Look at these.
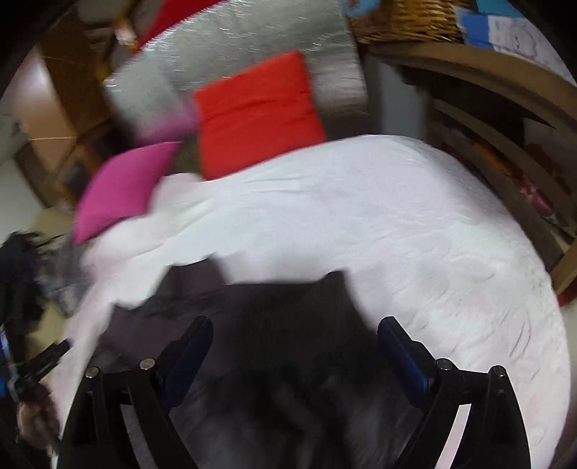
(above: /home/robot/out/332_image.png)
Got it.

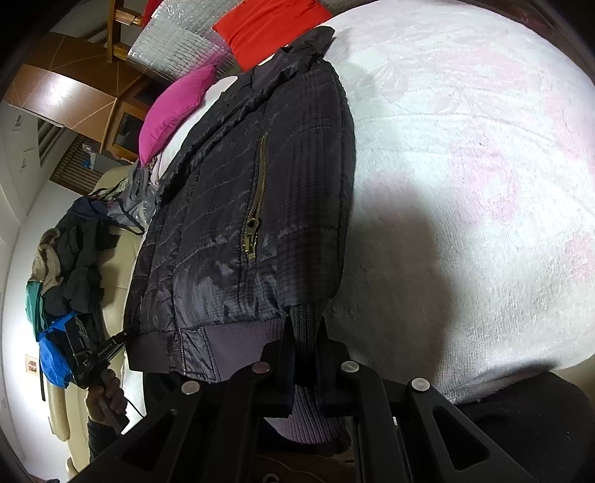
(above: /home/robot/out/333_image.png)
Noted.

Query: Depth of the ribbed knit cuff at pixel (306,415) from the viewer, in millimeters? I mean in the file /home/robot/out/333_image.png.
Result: 97 millimeters
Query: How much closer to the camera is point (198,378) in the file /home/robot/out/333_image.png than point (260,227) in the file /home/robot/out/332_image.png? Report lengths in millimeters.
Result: 134 millimeters
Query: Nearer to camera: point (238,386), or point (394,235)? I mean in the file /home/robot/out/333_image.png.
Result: point (238,386)
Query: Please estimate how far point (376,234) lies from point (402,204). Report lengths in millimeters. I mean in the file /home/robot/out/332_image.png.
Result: 71 millimeters
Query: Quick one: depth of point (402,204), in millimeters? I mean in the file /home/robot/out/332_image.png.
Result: 281 millimeters
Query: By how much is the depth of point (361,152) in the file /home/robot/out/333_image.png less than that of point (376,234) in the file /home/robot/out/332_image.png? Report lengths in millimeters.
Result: 114 millimeters
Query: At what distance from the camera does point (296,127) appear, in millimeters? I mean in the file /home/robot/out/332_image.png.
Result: 540 millimeters
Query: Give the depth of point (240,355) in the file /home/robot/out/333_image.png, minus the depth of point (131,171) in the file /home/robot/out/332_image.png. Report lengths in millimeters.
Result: -317 millimeters
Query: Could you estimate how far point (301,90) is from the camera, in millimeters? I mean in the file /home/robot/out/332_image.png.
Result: 518 millimeters
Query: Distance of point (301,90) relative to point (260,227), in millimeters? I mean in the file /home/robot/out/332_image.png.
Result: 478 millimeters
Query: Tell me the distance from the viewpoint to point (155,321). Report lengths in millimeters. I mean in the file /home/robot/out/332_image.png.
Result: 236 millimeters
